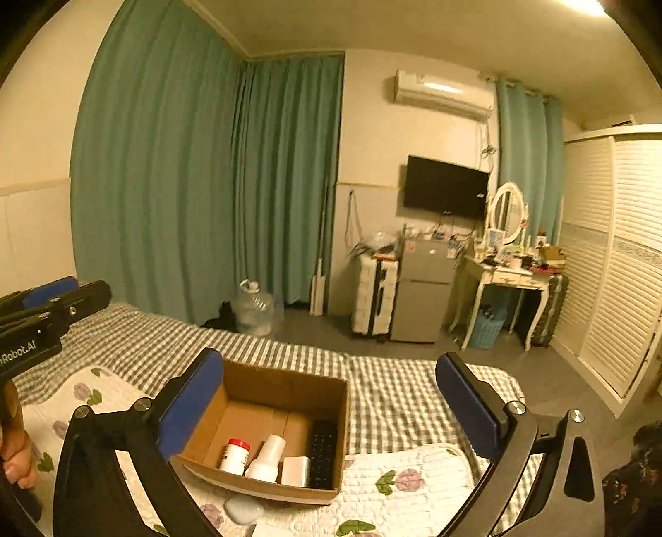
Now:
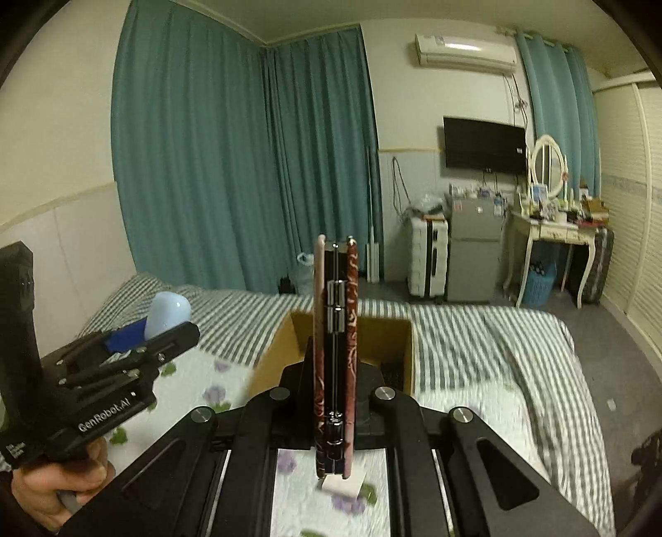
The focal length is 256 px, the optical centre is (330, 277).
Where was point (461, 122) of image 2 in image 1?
[425, 161]
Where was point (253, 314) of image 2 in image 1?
[184, 348]
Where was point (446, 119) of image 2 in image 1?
[411, 157]
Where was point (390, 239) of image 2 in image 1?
[337, 274]
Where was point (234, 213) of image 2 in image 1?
[183, 229]
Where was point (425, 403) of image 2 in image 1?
[359, 466]
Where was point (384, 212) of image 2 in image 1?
[334, 246]
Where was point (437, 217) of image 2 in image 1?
[388, 256]
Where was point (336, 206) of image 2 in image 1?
[287, 234]
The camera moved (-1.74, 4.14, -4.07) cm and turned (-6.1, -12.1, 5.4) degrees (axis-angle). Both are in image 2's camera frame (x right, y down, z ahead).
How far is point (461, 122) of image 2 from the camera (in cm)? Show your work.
In image 1: (425, 161)
Lens distortion: too large to triangulate
Estimated depth ~ 150.1 cm
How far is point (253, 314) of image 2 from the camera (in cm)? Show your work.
In image 1: (184, 348)
Lens distortion: too large to triangulate
Estimated depth ~ 62.7 cm
